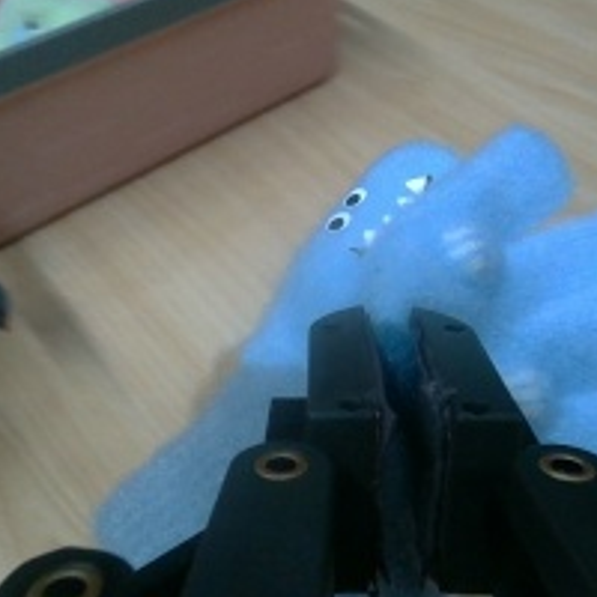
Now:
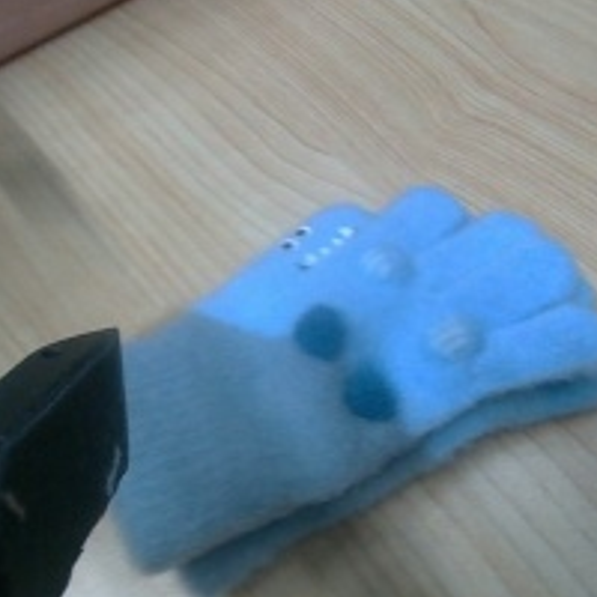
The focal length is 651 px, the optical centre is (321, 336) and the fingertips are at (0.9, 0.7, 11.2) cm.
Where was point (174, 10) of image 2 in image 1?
[190, 184]
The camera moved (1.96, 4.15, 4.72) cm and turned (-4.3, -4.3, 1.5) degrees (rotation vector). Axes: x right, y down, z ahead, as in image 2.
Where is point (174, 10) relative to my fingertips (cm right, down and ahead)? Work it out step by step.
Match in image 1: (190, 184)
Lens distortion: small
Without the rotation = (190, 184) rotated by (4.3, 4.3, -1.5) degrees = (233, 137)
Shift in y = 137 - 10 = 127 px
Pixels from centre = 137 - 336 = -199 px
Depth = (focal length * move down - pixels from centre * move ahead) / shift = (651 * 4.15 - (-199) * 4.72) / 127 = (2701.65 - (-939.28)) / 127 = 3640.93 / 127 = 28.7 cm
Right of the camera = (x - centre x) * depth / focal length = (174 - 321) * 28.7 / 651 = -6.5 cm
Down from the camera = (y - centre y) * depth / focal length = (10 - 336) * 28.7 / 651 = -14.4 cm
Offset = (right, down, depth) - fingertips = (-6.5, -14.4, 28.7) - (0.9, 0.7, 11.2) = (-7.4, -15.1, 17.5) cm
If I closed now, would that point be between the fingertips? no
